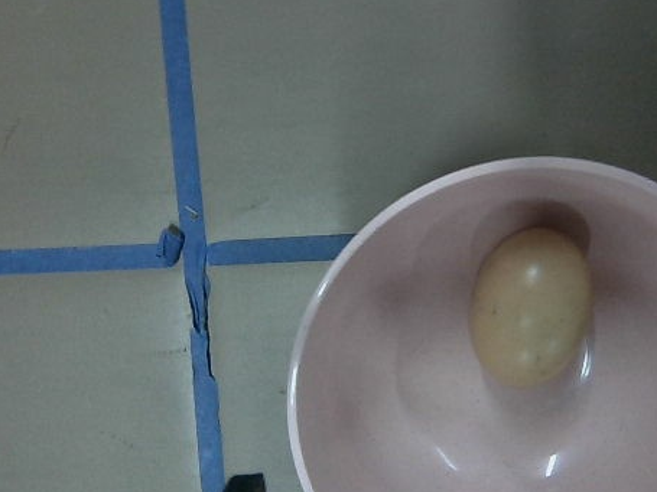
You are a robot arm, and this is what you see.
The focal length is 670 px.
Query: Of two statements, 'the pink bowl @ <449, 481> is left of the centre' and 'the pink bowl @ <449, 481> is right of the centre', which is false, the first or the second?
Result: The first
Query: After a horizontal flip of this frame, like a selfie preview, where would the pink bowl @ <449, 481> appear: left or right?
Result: Left
